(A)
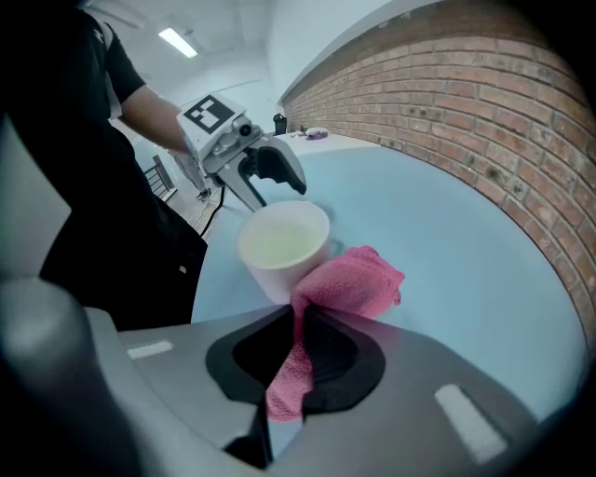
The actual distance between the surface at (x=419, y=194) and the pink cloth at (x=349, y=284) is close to 34.7 centimetres.
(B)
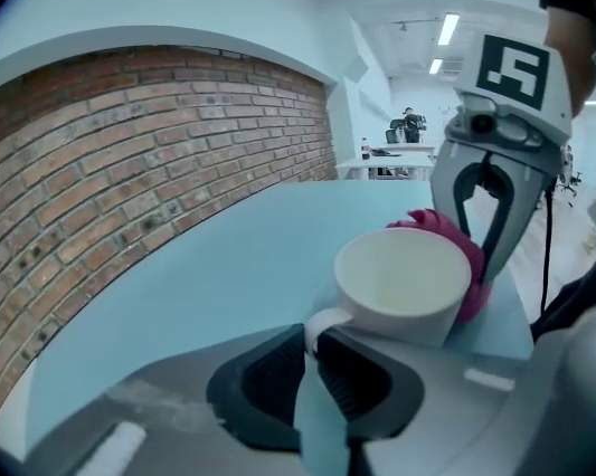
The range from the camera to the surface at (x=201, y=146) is 52.5 centimetres.
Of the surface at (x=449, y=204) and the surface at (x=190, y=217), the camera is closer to the surface at (x=449, y=204).
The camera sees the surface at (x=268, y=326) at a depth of 18.2 centimetres.
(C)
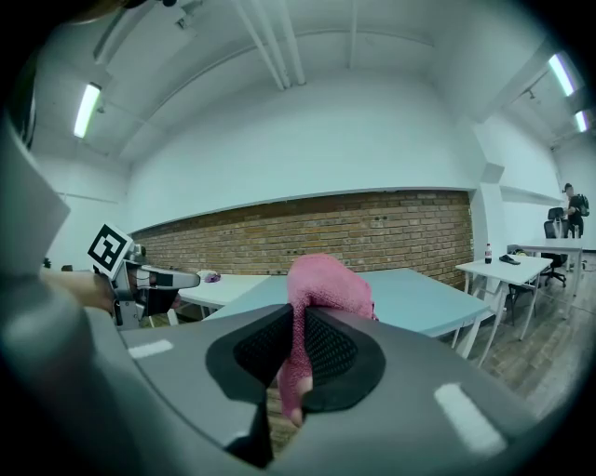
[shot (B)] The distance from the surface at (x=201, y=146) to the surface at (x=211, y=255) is 43.6 centimetres.
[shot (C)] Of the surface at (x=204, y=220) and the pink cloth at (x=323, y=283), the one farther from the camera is the surface at (x=204, y=220).
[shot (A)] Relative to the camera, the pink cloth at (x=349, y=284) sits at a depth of 10.0 centimetres.
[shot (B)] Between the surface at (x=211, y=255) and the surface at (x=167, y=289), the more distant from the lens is the surface at (x=211, y=255).
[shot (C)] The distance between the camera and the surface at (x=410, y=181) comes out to 89.0 centimetres.
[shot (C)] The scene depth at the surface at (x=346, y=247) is 112.2 centimetres.
